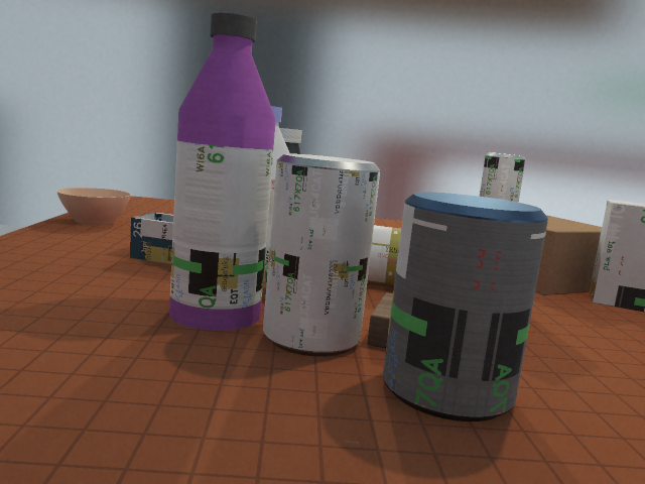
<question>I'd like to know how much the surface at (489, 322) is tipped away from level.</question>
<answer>90 degrees.</answer>
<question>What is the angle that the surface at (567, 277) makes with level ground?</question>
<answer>90 degrees.</answer>
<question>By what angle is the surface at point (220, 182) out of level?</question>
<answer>90 degrees.</answer>
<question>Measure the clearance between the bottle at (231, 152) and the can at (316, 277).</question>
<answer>1.2 centimetres.</answer>
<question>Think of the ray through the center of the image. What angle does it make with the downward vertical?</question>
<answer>79 degrees.</answer>
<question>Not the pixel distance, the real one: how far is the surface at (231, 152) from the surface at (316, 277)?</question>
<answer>9.7 centimetres.</answer>
